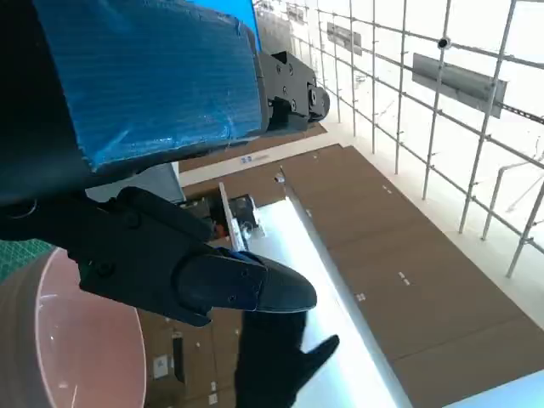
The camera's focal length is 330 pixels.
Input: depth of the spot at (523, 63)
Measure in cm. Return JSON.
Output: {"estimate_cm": 241.4}
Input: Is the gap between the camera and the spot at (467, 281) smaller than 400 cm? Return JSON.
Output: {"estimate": true}
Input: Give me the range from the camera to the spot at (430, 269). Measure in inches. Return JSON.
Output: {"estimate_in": 98.6}
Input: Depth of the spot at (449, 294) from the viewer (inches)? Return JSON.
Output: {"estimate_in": 91.5}
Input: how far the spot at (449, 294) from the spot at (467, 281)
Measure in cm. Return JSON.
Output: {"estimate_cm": 18.6}
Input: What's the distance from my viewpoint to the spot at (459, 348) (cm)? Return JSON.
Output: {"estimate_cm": 203.5}
